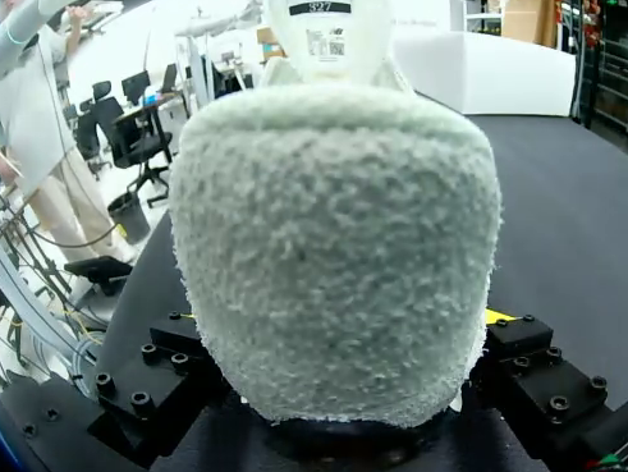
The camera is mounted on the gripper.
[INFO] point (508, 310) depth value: 0.113 m
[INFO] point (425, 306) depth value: 0.043 m
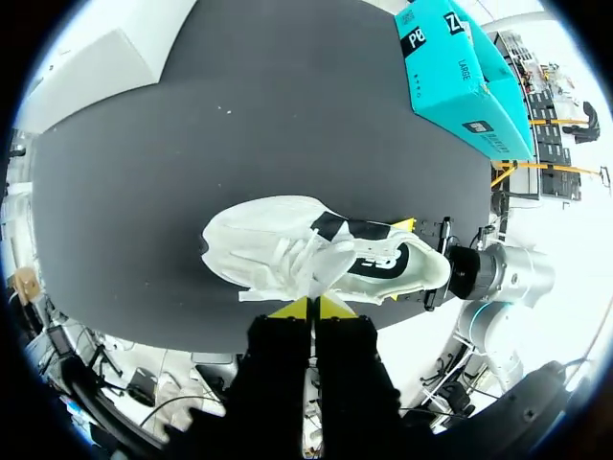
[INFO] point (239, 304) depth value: 0.251 m
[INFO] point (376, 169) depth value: 0.280 m
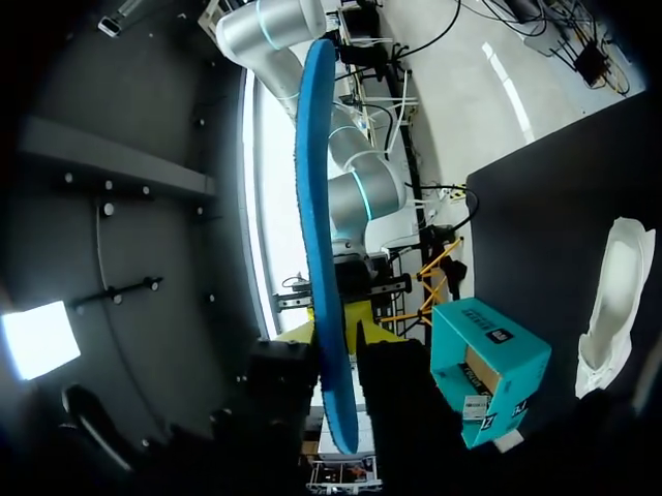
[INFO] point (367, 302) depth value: 0.223 m
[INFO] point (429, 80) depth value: 1.758 m
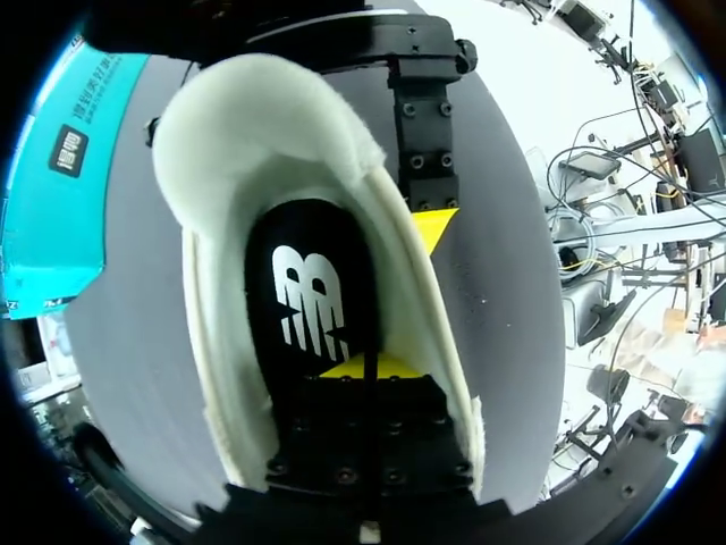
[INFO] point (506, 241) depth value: 0.145 m
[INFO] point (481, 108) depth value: 0.146 m
